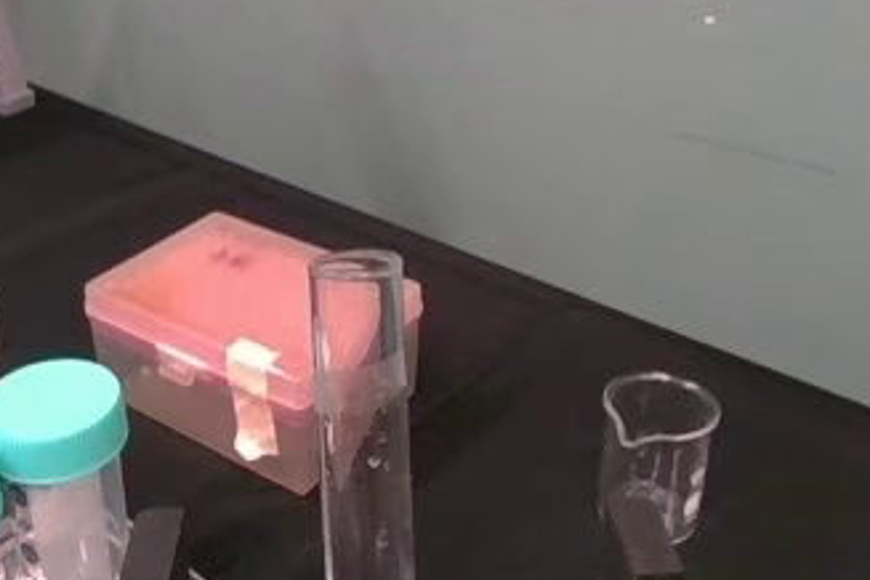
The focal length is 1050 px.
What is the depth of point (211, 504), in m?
0.398
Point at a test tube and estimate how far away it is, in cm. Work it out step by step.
Pixel: (357, 286)
Endpoints: (322, 503), (410, 499)
Span in the image = sqrt((410 - 322)**2 + (503 - 499)**2) = 88 px
Actual span ~ 1.7 cm
Depth = focal length * actual span / span in the image = 1050 * 1.7 / 88 = 20.3 cm
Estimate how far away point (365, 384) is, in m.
0.195
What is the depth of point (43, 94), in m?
0.785
